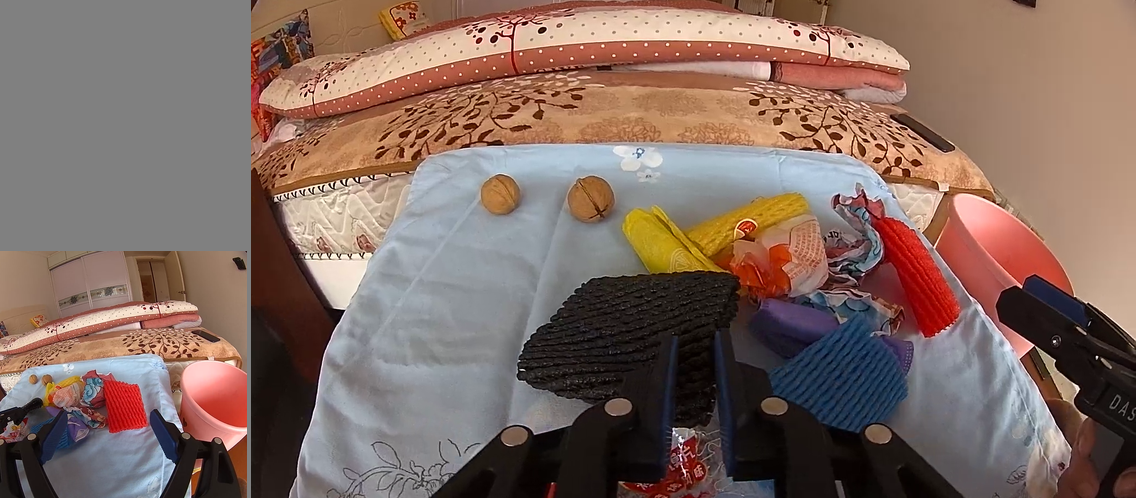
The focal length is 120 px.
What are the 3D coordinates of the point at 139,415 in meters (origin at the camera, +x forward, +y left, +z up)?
(0.185, -0.027, -0.063)

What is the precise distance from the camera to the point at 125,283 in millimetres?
2029

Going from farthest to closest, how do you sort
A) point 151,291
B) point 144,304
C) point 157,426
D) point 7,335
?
point 151,291, point 7,335, point 144,304, point 157,426

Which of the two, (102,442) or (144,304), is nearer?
(102,442)

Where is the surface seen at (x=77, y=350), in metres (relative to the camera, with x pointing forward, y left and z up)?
(0.523, 0.208, 0.111)

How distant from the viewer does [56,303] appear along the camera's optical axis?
227.1 cm

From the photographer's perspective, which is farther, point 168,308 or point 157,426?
point 168,308

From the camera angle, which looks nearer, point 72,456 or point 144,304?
point 72,456

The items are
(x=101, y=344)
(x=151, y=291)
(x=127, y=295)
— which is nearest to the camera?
(x=101, y=344)

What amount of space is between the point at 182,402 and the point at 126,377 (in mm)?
149

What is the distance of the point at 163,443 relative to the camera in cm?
7.8

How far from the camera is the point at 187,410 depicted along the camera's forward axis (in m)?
0.195

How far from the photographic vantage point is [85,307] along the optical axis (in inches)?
92.61

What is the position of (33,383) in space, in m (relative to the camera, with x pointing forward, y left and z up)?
(0.334, 0.300, -0.028)

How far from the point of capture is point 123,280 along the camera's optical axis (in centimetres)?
198.8

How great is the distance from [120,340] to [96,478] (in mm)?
494

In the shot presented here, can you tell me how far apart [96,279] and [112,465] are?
287.2 cm

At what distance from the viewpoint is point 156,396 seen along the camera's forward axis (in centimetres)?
22.9

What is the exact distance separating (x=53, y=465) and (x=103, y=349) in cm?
42.9

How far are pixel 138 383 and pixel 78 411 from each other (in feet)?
0.491

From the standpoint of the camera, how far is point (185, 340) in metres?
0.458

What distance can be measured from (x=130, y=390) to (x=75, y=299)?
2.863 m

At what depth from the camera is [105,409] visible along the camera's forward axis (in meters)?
0.225
